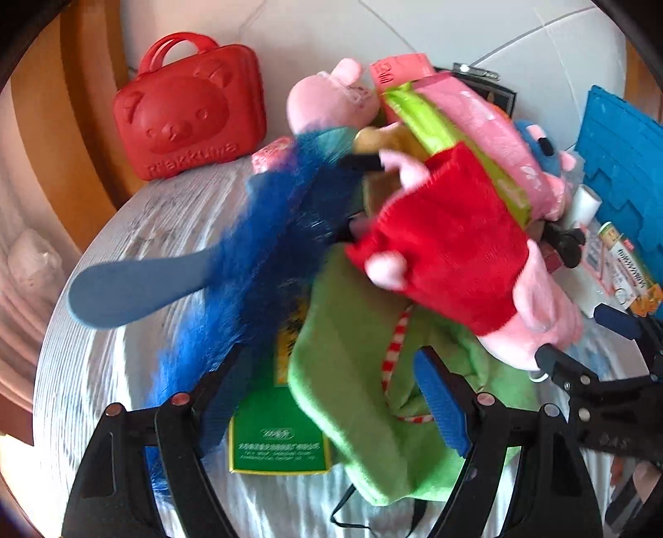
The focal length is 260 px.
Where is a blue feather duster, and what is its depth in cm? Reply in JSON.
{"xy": [270, 256], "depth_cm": 14.0}
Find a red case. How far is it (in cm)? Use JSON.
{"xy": [197, 111], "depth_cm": 32.0}
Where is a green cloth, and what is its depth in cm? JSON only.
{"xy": [392, 460], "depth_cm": 11.3}
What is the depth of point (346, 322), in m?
0.14
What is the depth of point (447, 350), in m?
0.16
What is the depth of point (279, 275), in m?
0.14
